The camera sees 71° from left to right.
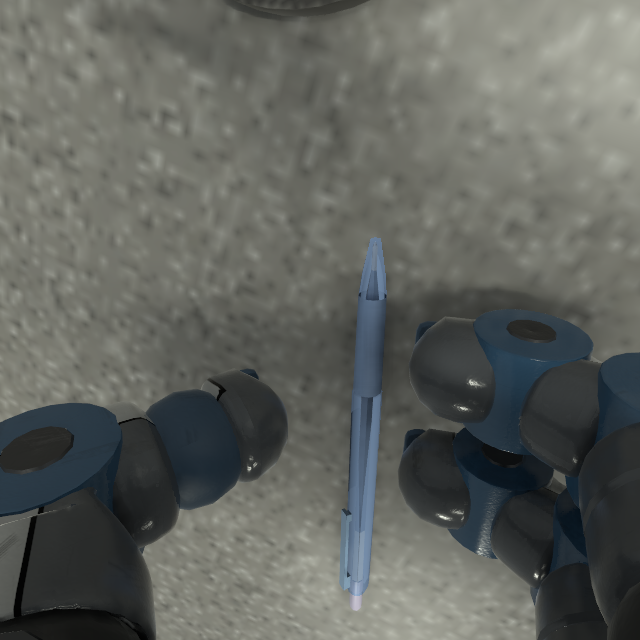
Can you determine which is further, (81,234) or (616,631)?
(81,234)

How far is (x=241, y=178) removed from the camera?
0.386 ft

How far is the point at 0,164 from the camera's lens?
135 millimetres

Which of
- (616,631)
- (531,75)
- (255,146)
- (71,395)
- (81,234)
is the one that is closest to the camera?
(616,631)

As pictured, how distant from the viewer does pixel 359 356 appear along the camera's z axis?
0.402ft

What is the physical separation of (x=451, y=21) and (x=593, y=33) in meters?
0.027

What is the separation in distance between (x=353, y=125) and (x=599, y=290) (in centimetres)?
7.0

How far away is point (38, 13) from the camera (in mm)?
113

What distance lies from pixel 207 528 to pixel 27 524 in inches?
5.33

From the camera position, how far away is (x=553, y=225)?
103mm

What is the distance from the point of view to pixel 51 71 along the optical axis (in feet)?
0.390

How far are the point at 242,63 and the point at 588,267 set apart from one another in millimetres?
94

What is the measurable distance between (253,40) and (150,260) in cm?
6.7

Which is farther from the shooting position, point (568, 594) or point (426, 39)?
point (426, 39)

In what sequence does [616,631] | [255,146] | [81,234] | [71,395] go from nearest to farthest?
1. [616,631]
2. [255,146]
3. [81,234]
4. [71,395]

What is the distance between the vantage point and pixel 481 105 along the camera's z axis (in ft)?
0.318

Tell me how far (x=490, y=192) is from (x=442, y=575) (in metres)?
0.132

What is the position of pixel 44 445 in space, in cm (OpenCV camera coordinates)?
(-4.6, 2.1, 7.5)

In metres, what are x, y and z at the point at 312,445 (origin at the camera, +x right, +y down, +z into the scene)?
(-0.002, 0.042, 0.149)

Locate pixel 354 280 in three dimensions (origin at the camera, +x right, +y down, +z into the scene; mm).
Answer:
(9, -11, 121)

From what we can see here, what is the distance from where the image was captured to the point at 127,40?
0.110 meters

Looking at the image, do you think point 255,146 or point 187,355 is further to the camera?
point 187,355

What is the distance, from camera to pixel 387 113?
0.102 meters
